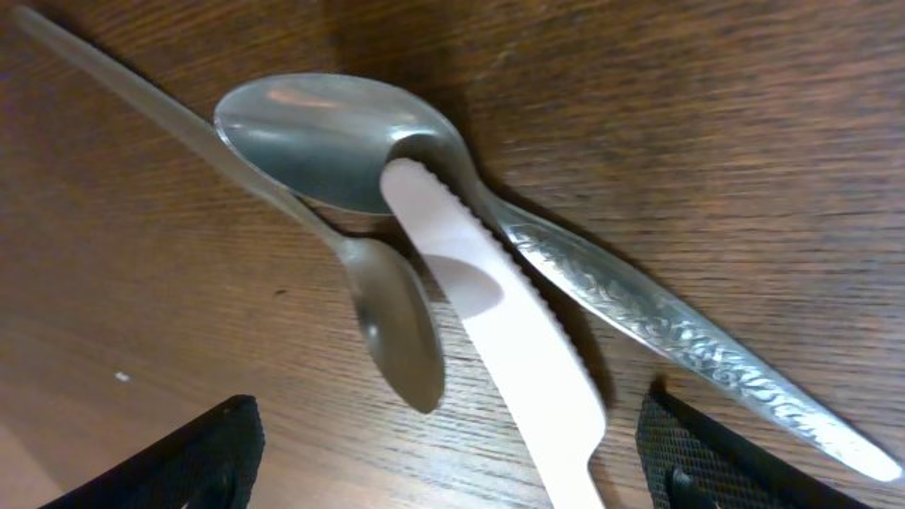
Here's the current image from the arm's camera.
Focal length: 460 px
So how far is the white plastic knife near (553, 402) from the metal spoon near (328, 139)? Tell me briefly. Best guess: 7.1 centimeters.
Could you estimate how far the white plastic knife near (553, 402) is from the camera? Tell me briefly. Maybe 9.9 centimeters.
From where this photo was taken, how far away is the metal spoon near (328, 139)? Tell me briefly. Estimated at 8.4 centimeters.
